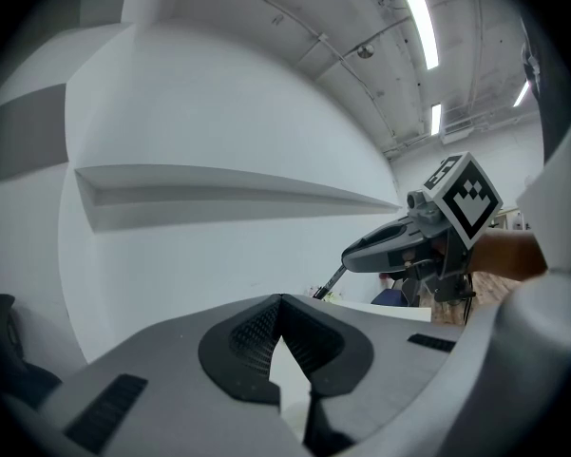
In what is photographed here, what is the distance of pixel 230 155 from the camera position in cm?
44.5

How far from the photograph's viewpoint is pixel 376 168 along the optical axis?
1935mm

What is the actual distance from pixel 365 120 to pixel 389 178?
1310 millimetres

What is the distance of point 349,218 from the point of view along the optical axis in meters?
1.236

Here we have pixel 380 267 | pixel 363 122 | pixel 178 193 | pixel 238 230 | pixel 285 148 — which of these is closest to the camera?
pixel 380 267

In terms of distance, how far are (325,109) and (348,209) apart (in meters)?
1.067

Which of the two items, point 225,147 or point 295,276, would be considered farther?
point 295,276

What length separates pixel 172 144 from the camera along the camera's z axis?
1.062 feet

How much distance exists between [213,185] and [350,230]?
43.92 inches

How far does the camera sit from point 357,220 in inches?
53.37

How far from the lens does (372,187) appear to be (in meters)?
1.479

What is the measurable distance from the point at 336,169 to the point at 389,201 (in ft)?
5.366

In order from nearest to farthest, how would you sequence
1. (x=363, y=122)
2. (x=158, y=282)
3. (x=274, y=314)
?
(x=274, y=314) → (x=158, y=282) → (x=363, y=122)

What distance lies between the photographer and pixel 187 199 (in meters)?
0.472

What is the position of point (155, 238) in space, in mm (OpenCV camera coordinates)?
(-441, 35, 383)

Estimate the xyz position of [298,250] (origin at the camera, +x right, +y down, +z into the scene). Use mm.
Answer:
(73, 121, 782)

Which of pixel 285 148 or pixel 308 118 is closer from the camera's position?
pixel 285 148

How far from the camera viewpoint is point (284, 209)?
0.770 meters

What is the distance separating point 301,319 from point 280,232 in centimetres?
64.5

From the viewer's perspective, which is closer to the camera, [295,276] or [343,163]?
[295,276]

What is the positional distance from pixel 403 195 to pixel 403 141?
59.83 inches

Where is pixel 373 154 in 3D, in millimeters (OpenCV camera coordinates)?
(1579, -1307, 2153)

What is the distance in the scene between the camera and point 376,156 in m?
2.303
